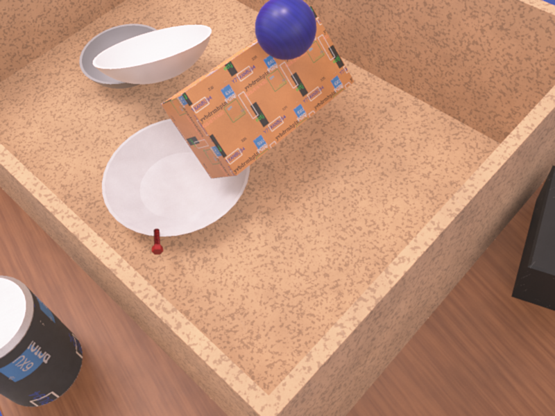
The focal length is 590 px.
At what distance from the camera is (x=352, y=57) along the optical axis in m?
0.700

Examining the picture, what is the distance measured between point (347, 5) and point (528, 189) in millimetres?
277

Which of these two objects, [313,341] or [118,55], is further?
[118,55]

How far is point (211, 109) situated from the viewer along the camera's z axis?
0.531 metres

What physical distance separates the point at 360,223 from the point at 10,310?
321 millimetres

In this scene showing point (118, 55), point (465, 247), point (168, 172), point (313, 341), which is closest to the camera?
point (465, 247)

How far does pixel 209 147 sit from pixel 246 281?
131 mm

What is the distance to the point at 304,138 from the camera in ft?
2.123

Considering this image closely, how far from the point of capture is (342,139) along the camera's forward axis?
2.103ft

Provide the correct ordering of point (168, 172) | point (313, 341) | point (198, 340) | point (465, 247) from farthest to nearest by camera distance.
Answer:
point (168, 172) → point (313, 341) → point (465, 247) → point (198, 340)

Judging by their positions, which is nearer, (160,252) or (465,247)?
(465,247)

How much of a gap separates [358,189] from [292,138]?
10.0 cm

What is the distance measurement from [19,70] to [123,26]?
5.91 inches

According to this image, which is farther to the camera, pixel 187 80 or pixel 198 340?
pixel 187 80

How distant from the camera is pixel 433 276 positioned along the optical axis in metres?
0.432

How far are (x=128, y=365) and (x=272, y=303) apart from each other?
0.140 metres

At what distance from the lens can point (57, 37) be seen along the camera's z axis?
772 millimetres

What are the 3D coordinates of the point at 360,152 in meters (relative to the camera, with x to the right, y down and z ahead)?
(0.089, -0.059, 0.628)

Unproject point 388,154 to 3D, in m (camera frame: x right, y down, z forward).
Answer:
(0.119, -0.057, 0.624)

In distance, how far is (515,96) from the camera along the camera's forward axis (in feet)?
1.843

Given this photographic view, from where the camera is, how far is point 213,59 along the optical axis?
2.405 feet

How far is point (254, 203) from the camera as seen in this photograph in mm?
604

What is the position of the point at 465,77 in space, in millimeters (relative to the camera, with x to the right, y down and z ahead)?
(190, -132, 591)
